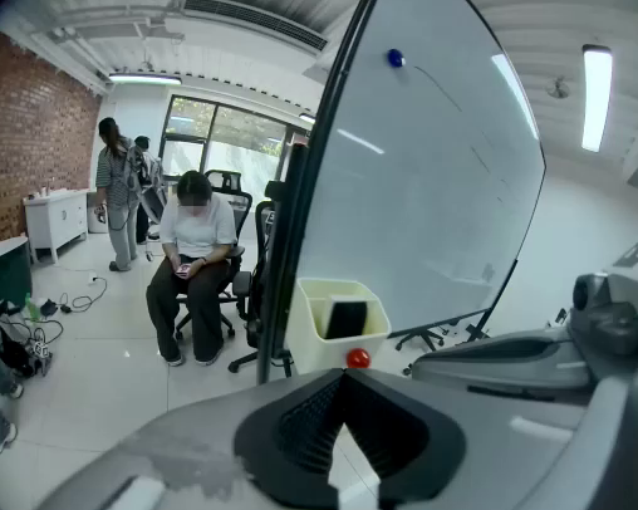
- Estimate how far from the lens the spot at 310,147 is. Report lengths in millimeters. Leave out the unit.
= 196
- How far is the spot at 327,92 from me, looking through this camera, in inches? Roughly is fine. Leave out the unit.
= 7
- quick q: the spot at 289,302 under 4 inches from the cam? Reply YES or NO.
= NO
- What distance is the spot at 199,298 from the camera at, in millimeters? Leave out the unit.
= 906
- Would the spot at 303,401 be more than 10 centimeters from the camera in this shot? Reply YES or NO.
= NO
